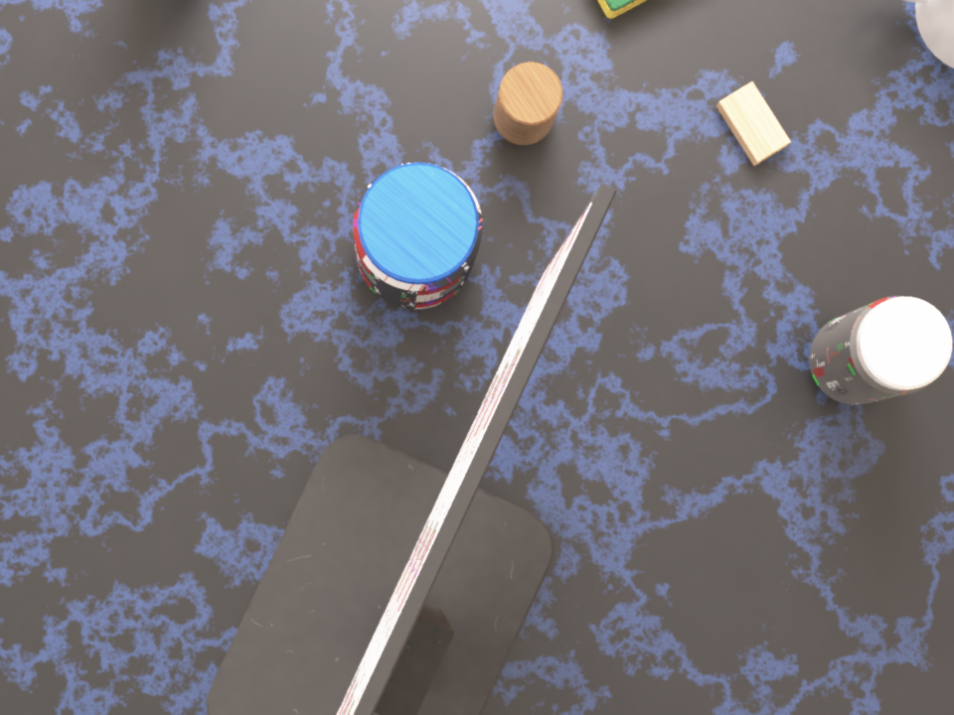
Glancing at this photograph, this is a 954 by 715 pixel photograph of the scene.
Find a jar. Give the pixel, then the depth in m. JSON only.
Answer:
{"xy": [880, 351], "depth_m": 1.207}

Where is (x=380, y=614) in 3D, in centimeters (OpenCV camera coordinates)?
(-6.4, 17.0, 131.4)

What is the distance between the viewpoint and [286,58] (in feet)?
4.43

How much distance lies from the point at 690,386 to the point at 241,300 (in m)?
0.31

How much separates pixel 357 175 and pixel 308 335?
11.4cm

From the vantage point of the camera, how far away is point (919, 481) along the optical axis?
1.35 meters

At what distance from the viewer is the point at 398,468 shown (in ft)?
4.34

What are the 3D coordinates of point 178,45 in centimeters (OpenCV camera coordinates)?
(-20.3, -21.2, 134.7)

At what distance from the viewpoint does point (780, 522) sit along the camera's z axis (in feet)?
4.40

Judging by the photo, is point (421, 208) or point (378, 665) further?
point (421, 208)

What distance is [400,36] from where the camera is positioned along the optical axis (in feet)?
4.44

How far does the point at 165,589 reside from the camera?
1.32m

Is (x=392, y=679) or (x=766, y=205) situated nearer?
(x=392, y=679)

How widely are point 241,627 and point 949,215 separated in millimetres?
555

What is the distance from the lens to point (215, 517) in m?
1.32

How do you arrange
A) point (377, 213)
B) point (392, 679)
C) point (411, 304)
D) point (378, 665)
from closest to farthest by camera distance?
1. point (378, 665)
2. point (392, 679)
3. point (377, 213)
4. point (411, 304)

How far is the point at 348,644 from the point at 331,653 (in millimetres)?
13

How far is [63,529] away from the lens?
4.328ft
